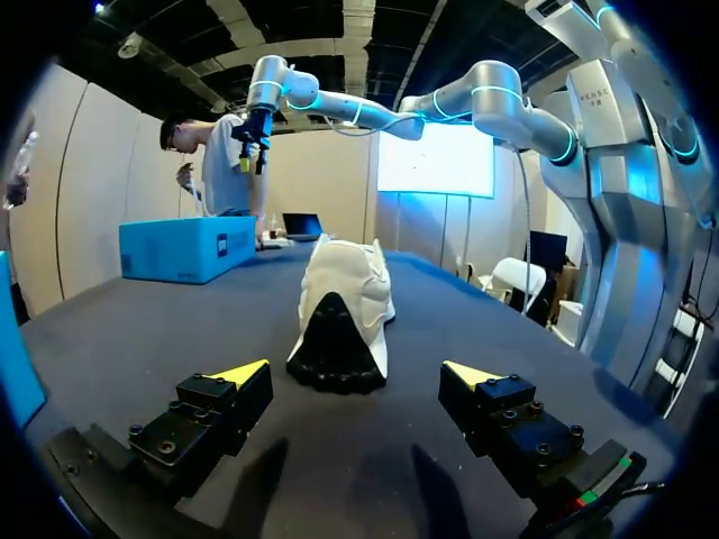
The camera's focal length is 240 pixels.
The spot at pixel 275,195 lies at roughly 2.35 metres from the camera.
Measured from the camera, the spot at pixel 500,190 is 2.07 metres away.
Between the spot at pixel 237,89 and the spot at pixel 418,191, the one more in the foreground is the spot at pixel 418,191.
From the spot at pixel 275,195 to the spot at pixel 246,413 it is 2.58 metres.
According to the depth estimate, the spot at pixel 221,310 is 0.32 metres from the camera.
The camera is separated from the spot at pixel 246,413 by 0.07 metres.
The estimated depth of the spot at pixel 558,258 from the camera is 1.70 metres.
